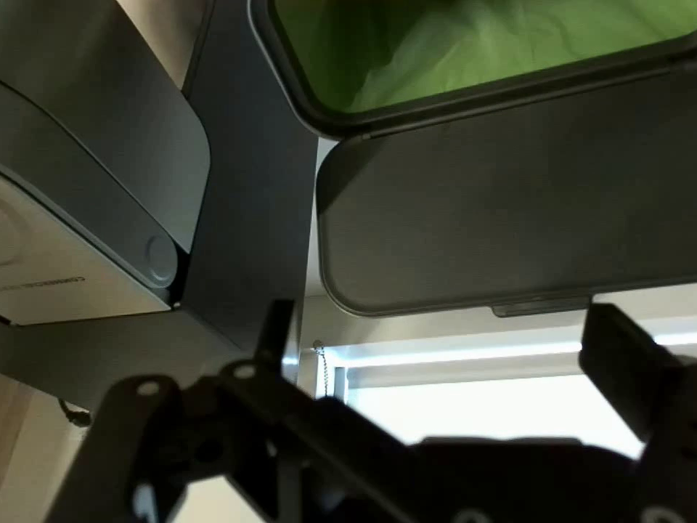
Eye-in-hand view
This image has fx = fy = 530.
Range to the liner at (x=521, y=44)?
0.311 m
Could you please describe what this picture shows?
The picture shows an open dark container with a green lining and a dark flat lid, a grey and silver appliance-like object on the left, a bright window, and black gripper parts in the foreground.
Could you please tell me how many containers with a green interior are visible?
Just one
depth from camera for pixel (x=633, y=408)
0.133 m
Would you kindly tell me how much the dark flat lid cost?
I can't tell the lid's price from a photo.
